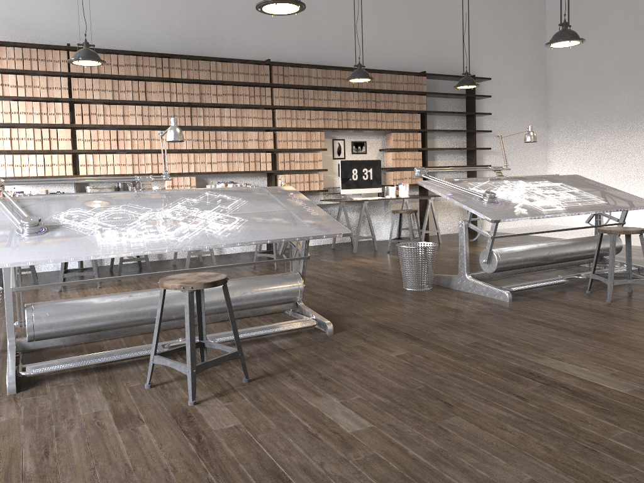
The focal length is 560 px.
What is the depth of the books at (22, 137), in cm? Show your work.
Endpoints: (22, 128), (23, 149)
Real size ≈ 22.5 cm
Size in pixels = sqrt((23 - 22)^2 + (149 - 128)^2) = 21 px
Depth = focal length * real size / size in pixels = 560 * 22.5 / 21 = 600.0 cm
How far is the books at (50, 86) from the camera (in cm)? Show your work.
Endpoints: (51, 76), (50, 97)
Real size ≈ 22.0 cm
Size in pixels = sqrt((51 - 50)^2 + (97 - 76)^2) = 21 px
Depth = focal length * real size / size in pixels = 560 * 22.0 / 21 = 586.7 cm
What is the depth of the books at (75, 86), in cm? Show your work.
Endpoints: (75, 78), (75, 98)
Real size ≈ 22.0 cm
Size in pixels = 98 - 78 = 20 px
Depth = focal length * real size / size in pixels = 560 * 22.0 / 20 = 616.0 cm
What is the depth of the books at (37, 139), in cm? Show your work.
Endpoints: (37, 128), (38, 149)
Real size ≈ 22.4 cm
Size in pixels = sqrt((38 - 37)^2 + (149 - 128)^2) = 21 px
Depth = focal length * real size / size in pixels = 560 * 22.4 / 21 = 597.3 cm
